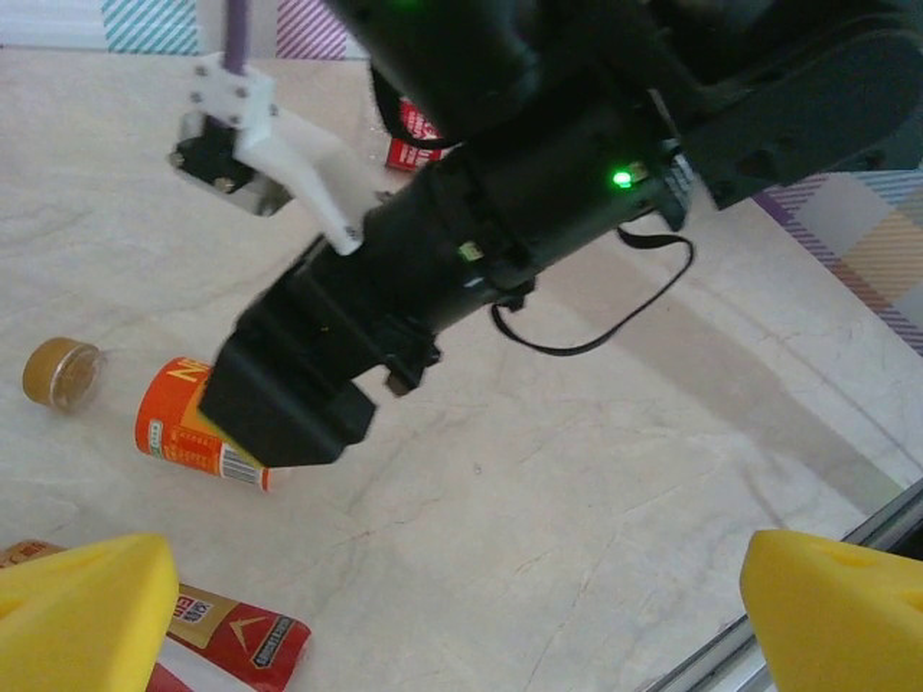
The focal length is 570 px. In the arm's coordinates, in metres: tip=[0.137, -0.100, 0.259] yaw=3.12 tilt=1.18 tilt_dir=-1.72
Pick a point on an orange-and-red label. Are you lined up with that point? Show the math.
Orange-and-red label: pixel (170, 431)
Going straight down, the gripper lands: below the picture
Error right in the picture ≈ -0.097 m
Error up in the picture ≈ 0.127 m
Picture right, in the arm's axes = (cos(yaw), sin(yaw)) = (cos(3.12), sin(3.12)) = (-1.000, 0.022)
Picture up, in the arm's axes = (-sin(yaw), cos(yaw)) = (-0.022, -1.000)
Move = error right × picture right + error up × picture up = -0.097 × (-1.000, 0.022) + 0.127 × (-0.022, -1.000) = (0.094, -0.129) m
Target = tip + move = (0.137, -0.100) + (0.094, -0.129) = (0.231, -0.229) m
Distance to move = √(0.094² + (-0.129)²) = 0.160 m
Lined up (within 0.02 m)? 0.160 ≥ 0.02, so no
